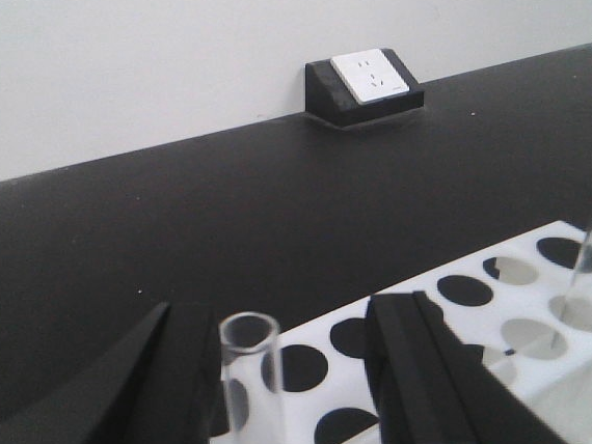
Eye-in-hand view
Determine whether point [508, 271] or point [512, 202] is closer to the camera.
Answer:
point [508, 271]
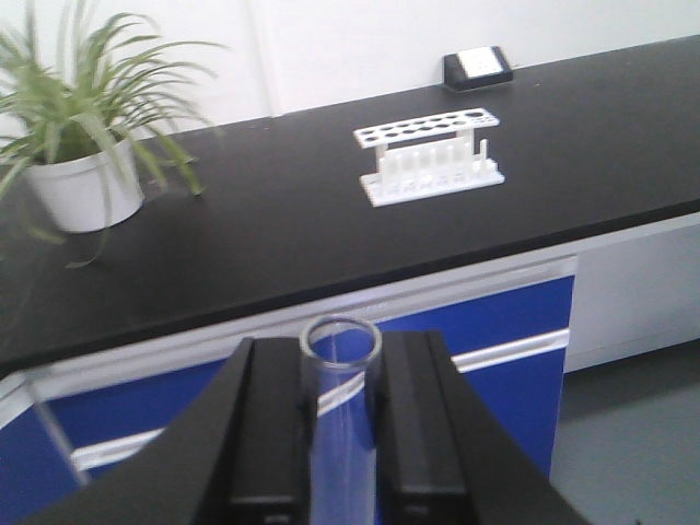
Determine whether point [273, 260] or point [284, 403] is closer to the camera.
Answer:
point [284, 403]
